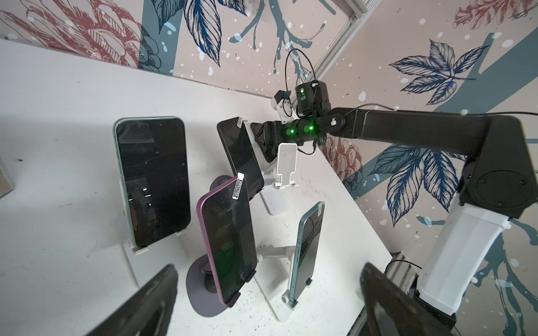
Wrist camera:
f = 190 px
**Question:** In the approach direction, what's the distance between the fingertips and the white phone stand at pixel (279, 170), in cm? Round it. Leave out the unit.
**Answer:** 31

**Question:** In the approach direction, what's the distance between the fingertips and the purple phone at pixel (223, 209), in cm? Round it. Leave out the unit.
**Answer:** 11

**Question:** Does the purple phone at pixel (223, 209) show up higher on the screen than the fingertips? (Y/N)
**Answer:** Y.

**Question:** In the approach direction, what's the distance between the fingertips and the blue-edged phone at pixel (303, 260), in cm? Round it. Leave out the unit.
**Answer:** 13

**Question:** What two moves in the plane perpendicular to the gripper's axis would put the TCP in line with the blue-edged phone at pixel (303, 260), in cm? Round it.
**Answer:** right 6, down 17

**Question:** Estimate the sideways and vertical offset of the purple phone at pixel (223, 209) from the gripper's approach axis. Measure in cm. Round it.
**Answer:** left 5, down 5

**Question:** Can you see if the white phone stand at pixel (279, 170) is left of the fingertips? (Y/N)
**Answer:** N.

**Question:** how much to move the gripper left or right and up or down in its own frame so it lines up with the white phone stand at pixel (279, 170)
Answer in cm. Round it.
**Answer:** right 3, down 12

